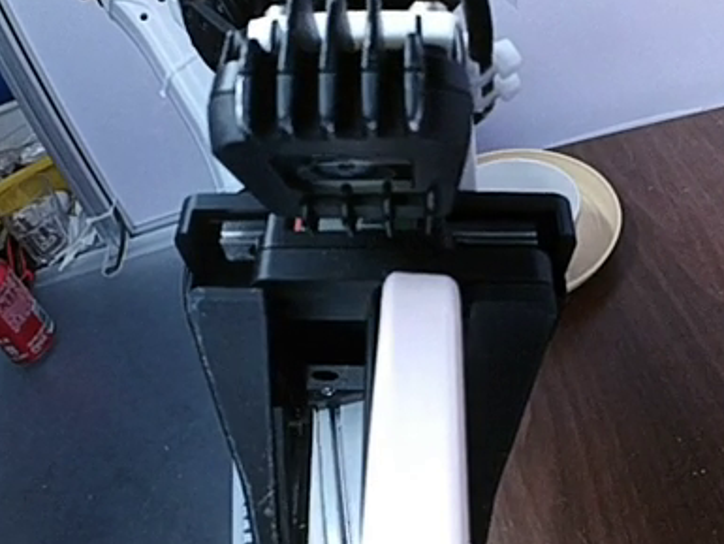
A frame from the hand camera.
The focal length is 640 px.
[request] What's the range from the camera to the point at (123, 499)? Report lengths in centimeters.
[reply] About 47.0 centimeters
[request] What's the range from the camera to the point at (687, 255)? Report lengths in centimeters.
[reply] About 49.0 centimeters
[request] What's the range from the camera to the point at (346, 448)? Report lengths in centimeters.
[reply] About 45.4 centimeters
